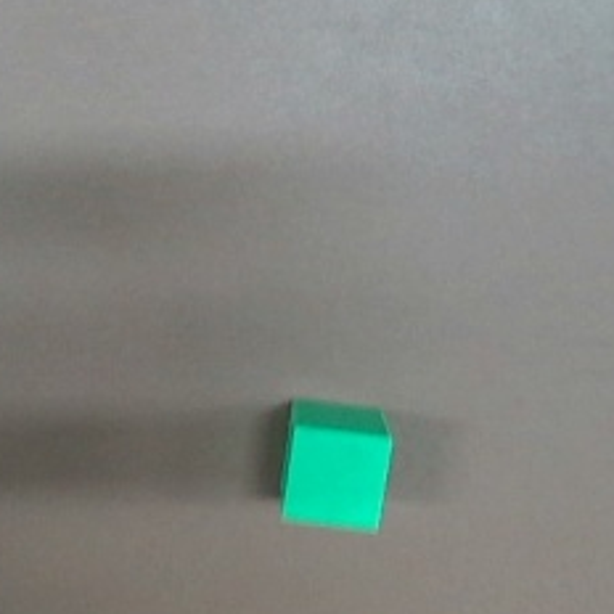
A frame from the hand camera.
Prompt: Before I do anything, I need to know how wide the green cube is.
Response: The green cube: about 35mm.

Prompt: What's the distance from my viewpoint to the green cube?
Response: I'd estimate 362mm.

